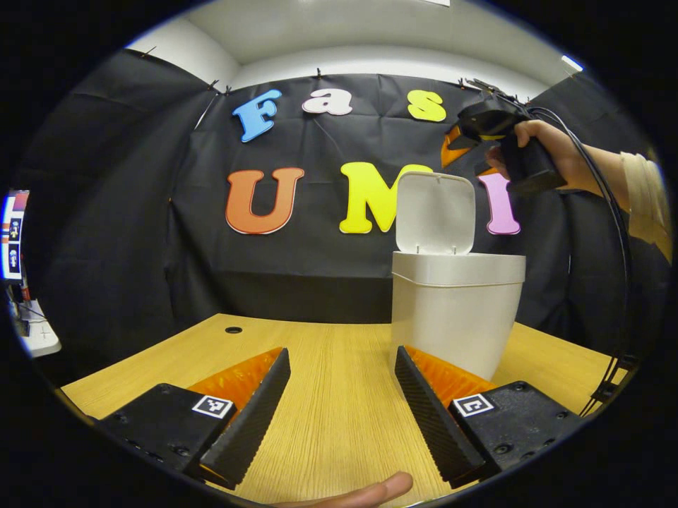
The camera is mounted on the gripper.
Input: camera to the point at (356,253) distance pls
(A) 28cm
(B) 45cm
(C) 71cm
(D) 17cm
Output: (C) 71cm
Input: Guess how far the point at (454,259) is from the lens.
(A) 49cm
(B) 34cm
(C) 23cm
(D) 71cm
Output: (C) 23cm
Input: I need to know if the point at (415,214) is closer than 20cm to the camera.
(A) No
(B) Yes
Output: (A) No
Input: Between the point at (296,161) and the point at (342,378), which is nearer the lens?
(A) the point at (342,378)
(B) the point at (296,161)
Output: (A) the point at (342,378)
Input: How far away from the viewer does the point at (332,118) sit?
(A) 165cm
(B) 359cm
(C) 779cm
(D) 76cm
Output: (D) 76cm
